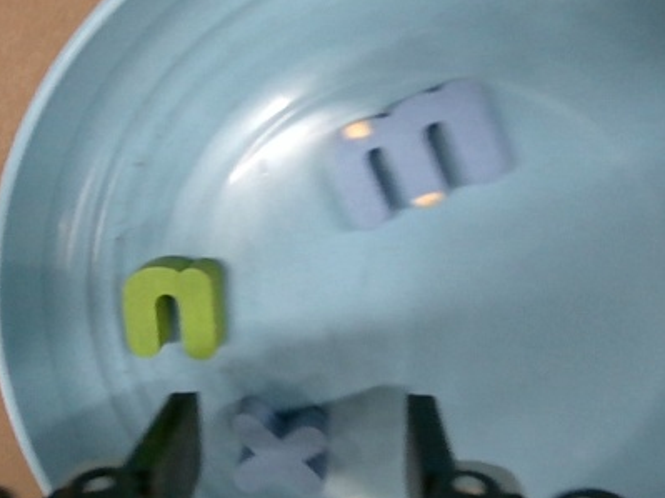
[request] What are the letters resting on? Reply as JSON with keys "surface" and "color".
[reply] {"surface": "round dish", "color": "light blue"}
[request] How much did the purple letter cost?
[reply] I can't tell the purple letter's price from a photo.
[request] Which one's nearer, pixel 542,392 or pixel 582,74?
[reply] Pixel 582,74.
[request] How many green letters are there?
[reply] There is one green letter.
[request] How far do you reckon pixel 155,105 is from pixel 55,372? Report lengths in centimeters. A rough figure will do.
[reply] 7 cm.
